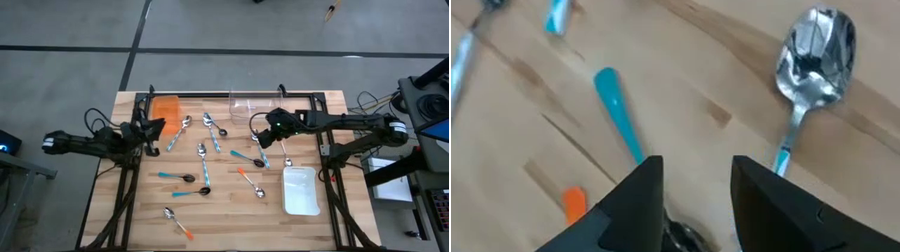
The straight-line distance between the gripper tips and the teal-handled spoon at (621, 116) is 17.2cm.
